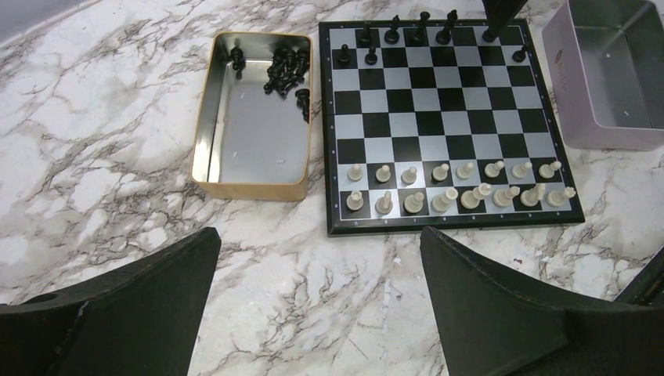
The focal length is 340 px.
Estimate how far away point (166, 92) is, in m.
0.425
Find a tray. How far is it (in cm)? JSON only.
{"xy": [250, 164], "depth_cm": 39.3}
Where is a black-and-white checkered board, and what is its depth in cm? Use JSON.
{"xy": [445, 105], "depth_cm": 40.8}
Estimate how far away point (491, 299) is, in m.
0.084
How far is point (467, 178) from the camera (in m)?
0.378
